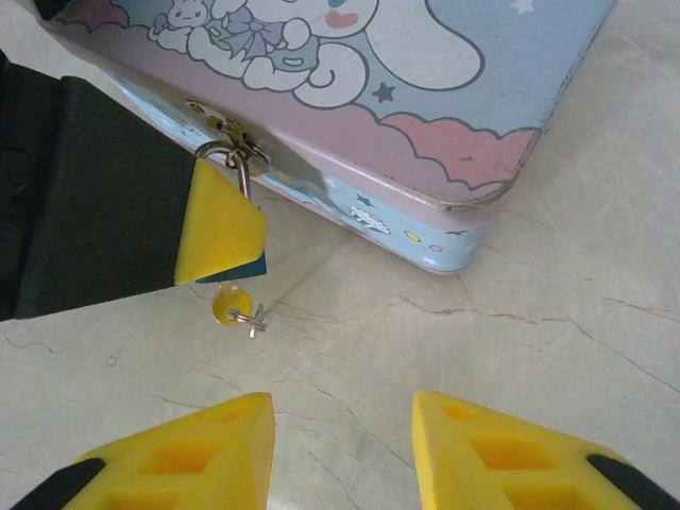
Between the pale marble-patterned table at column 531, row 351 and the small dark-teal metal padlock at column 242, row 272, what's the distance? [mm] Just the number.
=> 113
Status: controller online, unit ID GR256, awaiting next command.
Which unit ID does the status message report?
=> GR256
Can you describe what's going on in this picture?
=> A pastel tin box decorated with white cartoon characters sits on a pale, marble-patterned surface, with a padlock at its latch. A black arm with a yellow tip reaches in from the left over the padlock, which has a yellow-headed key in it. Two yellow gripper fingers are visible along the bottom edge.
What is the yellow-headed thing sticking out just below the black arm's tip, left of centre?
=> A key
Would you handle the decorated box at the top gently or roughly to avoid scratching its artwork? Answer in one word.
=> Gently
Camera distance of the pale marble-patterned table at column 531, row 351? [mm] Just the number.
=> 160
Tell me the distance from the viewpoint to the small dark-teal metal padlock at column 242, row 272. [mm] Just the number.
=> 143
